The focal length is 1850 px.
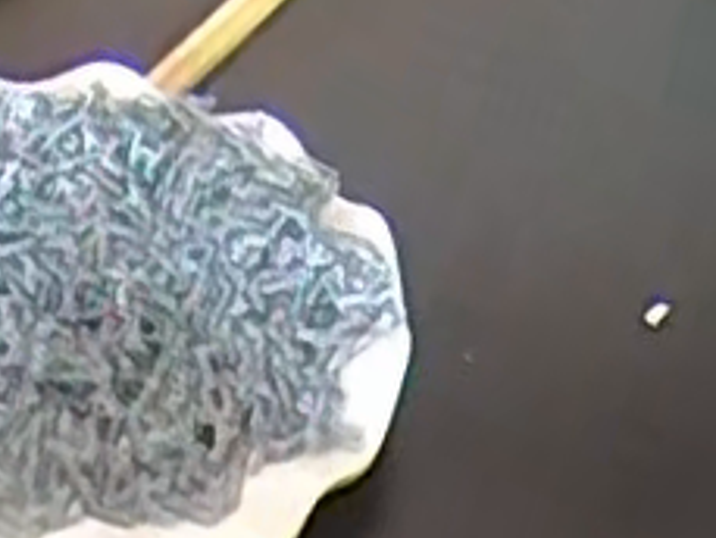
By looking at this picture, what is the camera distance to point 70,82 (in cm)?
50.5

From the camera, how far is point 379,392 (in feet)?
1.396

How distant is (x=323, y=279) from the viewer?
1.473 feet

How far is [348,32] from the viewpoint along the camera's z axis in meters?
0.700

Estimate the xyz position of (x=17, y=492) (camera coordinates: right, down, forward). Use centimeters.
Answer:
(-7.6, 5.0, 41.0)

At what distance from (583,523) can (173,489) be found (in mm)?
113

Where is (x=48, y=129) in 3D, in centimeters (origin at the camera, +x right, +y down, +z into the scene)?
(-8.0, -3.6, 47.7)

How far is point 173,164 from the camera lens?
470 mm

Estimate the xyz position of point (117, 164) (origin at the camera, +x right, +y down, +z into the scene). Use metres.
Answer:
(-0.061, -0.027, 0.470)

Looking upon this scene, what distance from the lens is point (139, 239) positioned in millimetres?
454

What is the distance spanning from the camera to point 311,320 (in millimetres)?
441

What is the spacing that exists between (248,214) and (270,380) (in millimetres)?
52

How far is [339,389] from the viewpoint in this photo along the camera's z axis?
42.8 centimetres

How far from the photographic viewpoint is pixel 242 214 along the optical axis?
460 millimetres

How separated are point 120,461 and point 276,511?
0.135 ft

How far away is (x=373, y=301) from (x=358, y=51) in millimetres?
268
